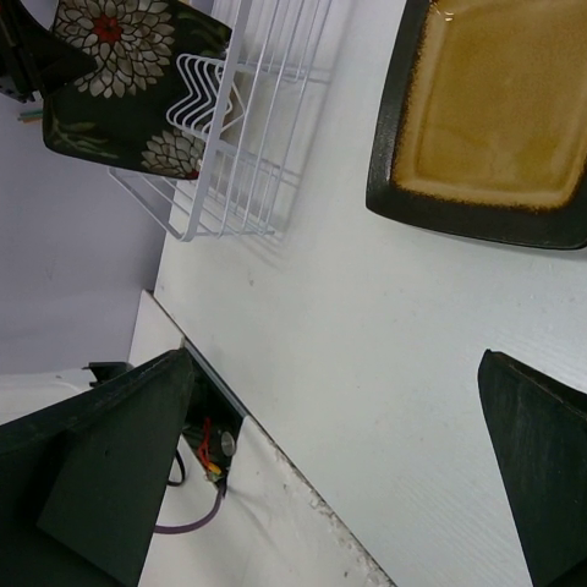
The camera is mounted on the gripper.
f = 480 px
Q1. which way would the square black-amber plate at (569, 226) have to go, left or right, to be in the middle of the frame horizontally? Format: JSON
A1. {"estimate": "left"}

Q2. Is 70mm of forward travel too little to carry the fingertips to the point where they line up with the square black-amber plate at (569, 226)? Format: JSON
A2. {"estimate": true}

